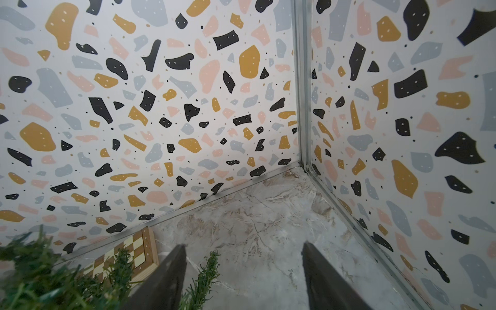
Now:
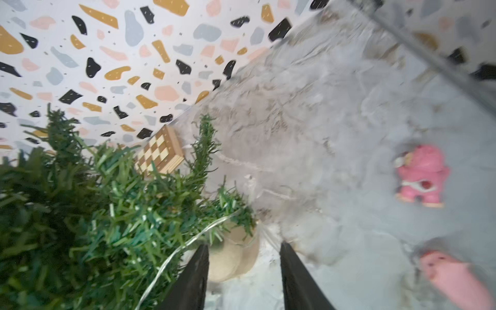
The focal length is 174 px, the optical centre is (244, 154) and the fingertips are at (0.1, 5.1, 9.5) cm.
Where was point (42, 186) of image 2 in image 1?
out of view
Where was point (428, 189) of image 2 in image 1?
out of view
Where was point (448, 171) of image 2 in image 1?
out of view
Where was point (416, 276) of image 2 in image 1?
out of view
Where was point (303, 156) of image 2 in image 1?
[274, 284]
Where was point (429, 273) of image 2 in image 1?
out of view
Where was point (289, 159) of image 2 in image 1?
[262, 285]
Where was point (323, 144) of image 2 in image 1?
[289, 275]
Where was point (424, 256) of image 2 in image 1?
out of view
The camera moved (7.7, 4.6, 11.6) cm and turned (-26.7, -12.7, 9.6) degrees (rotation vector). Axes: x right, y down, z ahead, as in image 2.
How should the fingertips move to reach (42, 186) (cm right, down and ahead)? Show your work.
Match in image 1: out of view, so can't triangulate
Depth by eye ≈ 11.0 cm
Right of the camera = (x − centre x) × depth / focal length = (42 − 244) × 11.0 / 174 = -12.8 cm
Down from the camera = (y − centre y) × depth / focal length = (186 − 154) × 11.0 / 174 = 2.0 cm
From the fingertips = (right, down, depth) − fingertips = (-12.8, 2.0, 11.0) − (0.1, 5.1, 9.5) = (-12.9, -3.1, 1.5) cm
Between the fingers? no
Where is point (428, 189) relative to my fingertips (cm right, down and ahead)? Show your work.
Match in image 1: out of view, so can't triangulate
Depth by eye ≈ 18.5 cm
Right of the camera ≈ 19.7 cm
Down from the camera ≈ 3.5 cm
From the fingertips = (right, down, depth) − fingertips = (19.7, 3.5, 18.5) − (0.1, 5.1, 9.5) = (19.6, -1.6, 9.0) cm
Between the fingers? no
